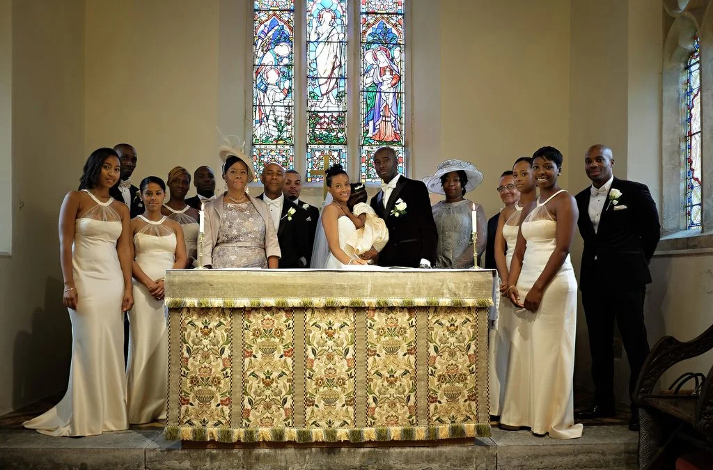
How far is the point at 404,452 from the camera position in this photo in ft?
12.9

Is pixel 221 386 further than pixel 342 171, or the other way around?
pixel 342 171

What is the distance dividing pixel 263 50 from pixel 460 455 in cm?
591

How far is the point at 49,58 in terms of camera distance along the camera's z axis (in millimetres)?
6379

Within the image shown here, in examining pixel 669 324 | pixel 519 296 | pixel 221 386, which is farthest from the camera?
pixel 669 324

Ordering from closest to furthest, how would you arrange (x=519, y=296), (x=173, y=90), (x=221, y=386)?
(x=221, y=386), (x=519, y=296), (x=173, y=90)

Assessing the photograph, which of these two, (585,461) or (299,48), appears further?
(299,48)

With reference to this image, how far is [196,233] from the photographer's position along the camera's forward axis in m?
5.41

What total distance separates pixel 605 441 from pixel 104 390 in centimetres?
331

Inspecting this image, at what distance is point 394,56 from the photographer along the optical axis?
8328 mm

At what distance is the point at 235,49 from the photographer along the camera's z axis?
311 inches

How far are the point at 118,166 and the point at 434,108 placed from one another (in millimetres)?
4332

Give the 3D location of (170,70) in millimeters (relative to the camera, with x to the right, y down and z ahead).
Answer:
(-2151, -1905, 7641)

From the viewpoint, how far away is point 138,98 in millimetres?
7578

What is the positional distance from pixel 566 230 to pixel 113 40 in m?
5.71

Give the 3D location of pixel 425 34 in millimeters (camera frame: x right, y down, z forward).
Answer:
(849, -2458, 8078)

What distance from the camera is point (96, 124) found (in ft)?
24.5

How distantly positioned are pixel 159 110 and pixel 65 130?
113cm

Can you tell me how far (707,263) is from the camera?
195 inches

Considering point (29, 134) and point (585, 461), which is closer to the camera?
point (585, 461)

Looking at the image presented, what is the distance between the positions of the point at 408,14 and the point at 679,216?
4194 mm

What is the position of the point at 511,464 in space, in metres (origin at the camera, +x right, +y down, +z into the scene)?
(0.95, 1.41, 4.04)

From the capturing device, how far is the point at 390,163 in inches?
214
